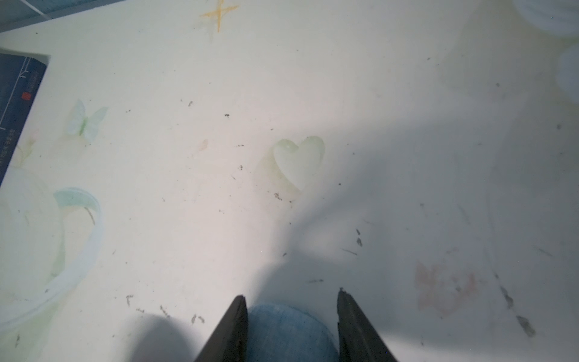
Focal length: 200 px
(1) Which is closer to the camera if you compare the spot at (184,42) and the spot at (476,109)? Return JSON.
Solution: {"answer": "spot at (476,109)"}
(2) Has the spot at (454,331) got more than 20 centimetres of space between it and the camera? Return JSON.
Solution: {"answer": false}
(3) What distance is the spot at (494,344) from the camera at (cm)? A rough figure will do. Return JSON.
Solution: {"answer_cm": 10}
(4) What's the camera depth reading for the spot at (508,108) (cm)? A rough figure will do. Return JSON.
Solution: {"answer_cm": 11}
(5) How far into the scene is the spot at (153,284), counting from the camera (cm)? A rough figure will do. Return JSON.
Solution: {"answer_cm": 14}
